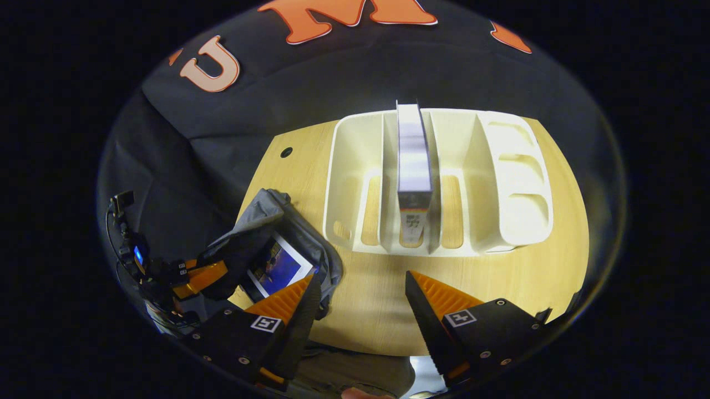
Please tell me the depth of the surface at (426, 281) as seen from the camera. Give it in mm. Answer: 116
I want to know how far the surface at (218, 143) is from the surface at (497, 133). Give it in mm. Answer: 1004
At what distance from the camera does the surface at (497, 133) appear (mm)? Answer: 195
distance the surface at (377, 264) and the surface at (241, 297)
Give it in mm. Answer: 457
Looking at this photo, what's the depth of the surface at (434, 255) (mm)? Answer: 297
